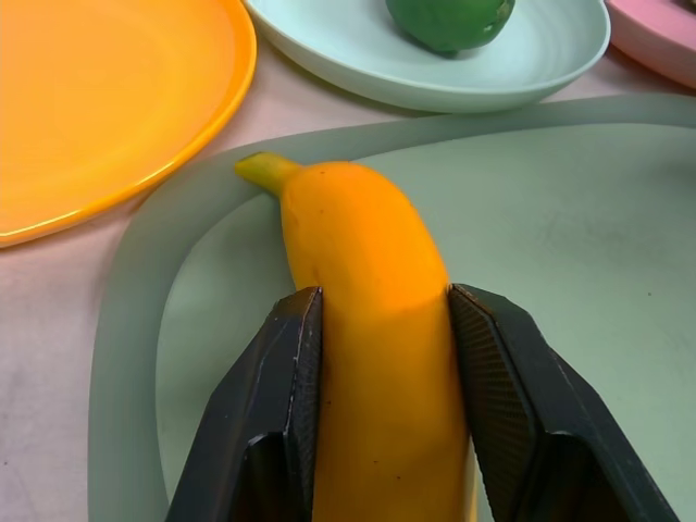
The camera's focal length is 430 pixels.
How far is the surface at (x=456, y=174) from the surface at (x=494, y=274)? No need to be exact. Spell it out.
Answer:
Forty-seven millimetres
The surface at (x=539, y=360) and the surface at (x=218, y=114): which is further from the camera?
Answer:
The surface at (x=218, y=114)
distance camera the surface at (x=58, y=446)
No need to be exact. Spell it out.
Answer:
One hundred four millimetres
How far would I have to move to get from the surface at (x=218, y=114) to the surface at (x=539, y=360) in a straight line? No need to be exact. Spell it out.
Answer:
One hundred twenty-nine millimetres
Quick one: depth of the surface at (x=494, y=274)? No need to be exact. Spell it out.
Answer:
One hundred forty-six millimetres
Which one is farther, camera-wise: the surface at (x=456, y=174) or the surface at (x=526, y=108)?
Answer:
The surface at (x=526, y=108)
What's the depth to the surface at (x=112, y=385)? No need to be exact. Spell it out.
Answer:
One hundred eleven millimetres
